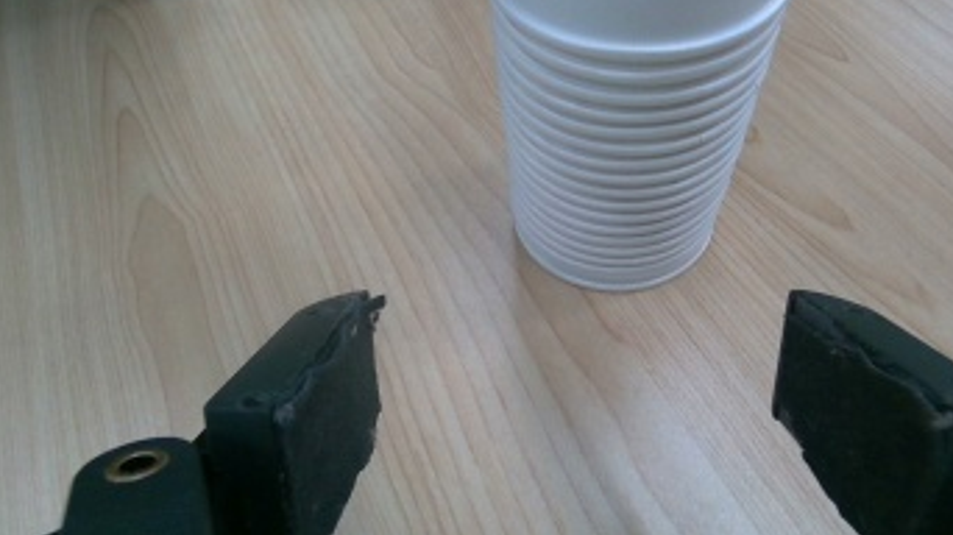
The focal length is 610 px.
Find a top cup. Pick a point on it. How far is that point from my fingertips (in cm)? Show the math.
Where the fingertips would meet: pixel (576, 332), depth ≈ 11.2 cm
Top cup: pixel (622, 12), depth ≈ 12.0 cm
Forward = object depth − fingertip depth = 12.0 − 11.2 = 0.8 cm
Right of the fingertips ≈ 1.0 cm
Down from the fingertips ≈ -6.3 cm
Straight-line distance = √(forward² + right² + down²) = √(0.8² + 1.0² + (-6.3)²) = 6.4 cm
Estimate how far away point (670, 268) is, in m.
0.200
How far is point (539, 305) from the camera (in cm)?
20.4
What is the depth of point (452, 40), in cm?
27.9
